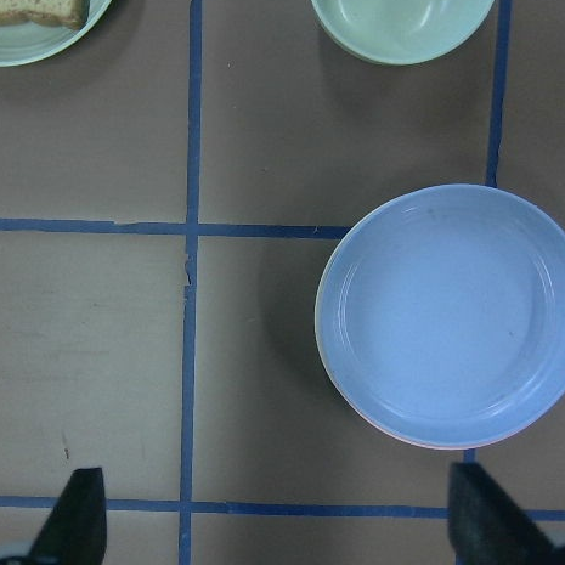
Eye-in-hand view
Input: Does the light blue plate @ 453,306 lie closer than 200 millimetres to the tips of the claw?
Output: No
